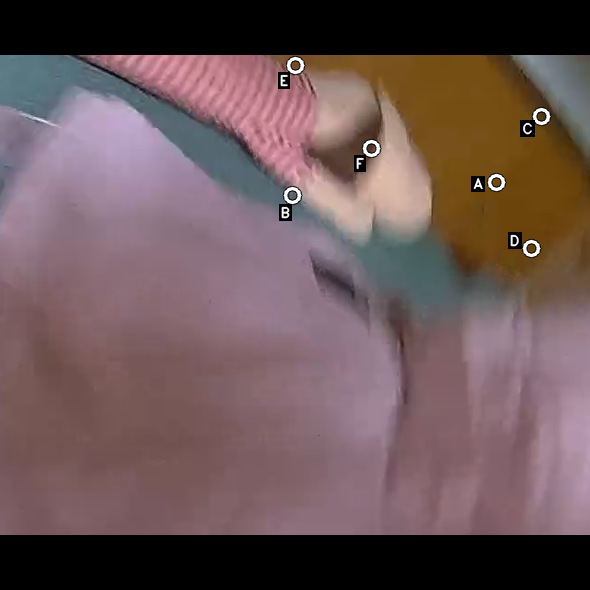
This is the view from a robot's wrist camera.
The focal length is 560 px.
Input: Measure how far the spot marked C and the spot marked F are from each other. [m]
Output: 0.78 meters.
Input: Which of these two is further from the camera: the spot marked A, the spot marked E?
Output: The spot marked A.
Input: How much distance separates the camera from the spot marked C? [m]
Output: 1.48 meters.
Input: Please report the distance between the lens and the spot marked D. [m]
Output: 1.78 meters.
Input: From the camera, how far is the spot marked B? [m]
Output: 0.99 meters.
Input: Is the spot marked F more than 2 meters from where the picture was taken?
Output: No.
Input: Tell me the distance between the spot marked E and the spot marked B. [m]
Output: 0.47 meters.
